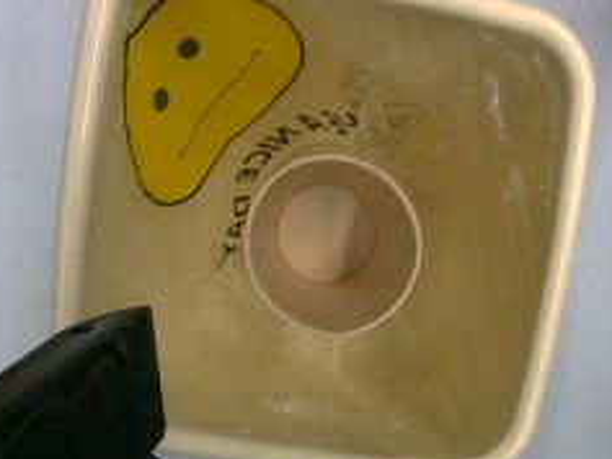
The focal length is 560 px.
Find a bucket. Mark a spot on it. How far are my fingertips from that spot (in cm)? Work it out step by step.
Where the fingertips would meet: at (435, 341), depth ≈ 11.2 cm
Bucket: at (510, 426), depth ≈ 18.5 cm
Ahead = object depth − fingertip depth = 18.5 − 11.2 = 7.3 cm
Right of the fingertips ≈ 3.2 cm
Down from the fingertips ≈ 3.3 cm
Distance = √(ahead² + right² + down²) = √(7.3² + 3.2² + 3.3²) = 8.6 cm
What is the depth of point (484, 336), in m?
0.22
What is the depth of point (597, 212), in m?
0.33
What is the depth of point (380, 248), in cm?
29.3
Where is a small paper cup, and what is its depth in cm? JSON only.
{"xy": [334, 261], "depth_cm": 30.0}
